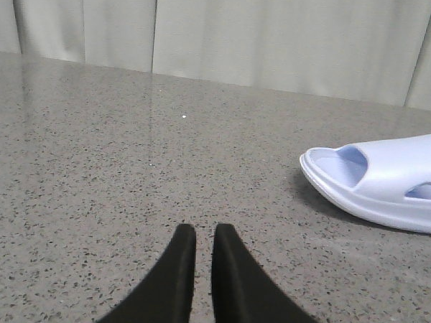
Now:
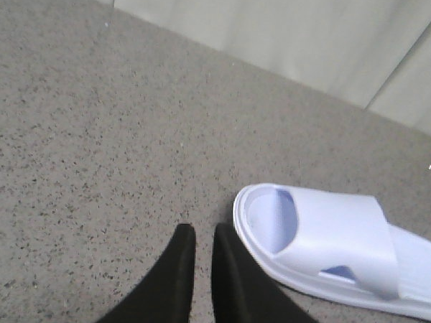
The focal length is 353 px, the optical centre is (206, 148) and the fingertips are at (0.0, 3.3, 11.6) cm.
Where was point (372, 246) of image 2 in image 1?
out of view
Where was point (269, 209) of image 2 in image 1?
[336, 166]
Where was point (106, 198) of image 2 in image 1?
[182, 179]
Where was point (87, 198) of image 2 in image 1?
[166, 180]
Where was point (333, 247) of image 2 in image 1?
[410, 168]
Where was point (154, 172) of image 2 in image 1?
[219, 161]
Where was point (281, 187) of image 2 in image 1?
[342, 148]
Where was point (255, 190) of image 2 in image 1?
[317, 149]
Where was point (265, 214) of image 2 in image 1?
[332, 169]
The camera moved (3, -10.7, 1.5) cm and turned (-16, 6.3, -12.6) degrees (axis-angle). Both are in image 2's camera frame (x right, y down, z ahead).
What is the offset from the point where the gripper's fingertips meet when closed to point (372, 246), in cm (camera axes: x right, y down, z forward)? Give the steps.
In image 1: out of view, so can't triangulate
Estimated depth ≈ 27.7 cm
Right of the camera ≈ 12.8 cm
Down from the camera ≈ 7.6 cm
From the fingertips = (right, down, depth) − fingertips = (12.8, 7.6, 27.7) − (0.0, 3.3, 11.6) = (12.8, 4.3, 16.1) cm
If I closed now, would that point be between the fingertips? no
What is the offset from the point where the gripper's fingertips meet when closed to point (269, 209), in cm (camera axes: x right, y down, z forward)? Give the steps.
In image 1: (336, 166)
Lens distortion: small
Without the rotation = (336, 166) rotated by (16, -6.3, 12.6) degrees = (299, 91)
Shift in y = 91 − 209 = -118 px
Pixels from centre = 91 − 148 = -57 px
Depth = (focal length × move down − pixels from centre × move ahead) ÷ shift = (353 × (-10.7) − (-57) × 1.5) ÷ (-118) = (-3777.1 − (-85.5)) ÷ (-118) = -3691.6 ÷ (-118) = 31.3 cm
Right of the camera = (x − centre x) × depth ÷ focal length = (269 − 206) × 31.3 ÷ 353 = 5.6 cm
Down from the camera = (y − centre y) × depth ÷ focal length = (209 − 148) × 31.3 ÷ 353 = 5.4 cm
From the fingertips = (right, down, depth) − fingertips = (5.6, 5.4, 31.3) − (0.0, 3.3, 11.6) = (5.6, 2.1, 19.7) cm
If I closed now, would that point be between the fingertips? no
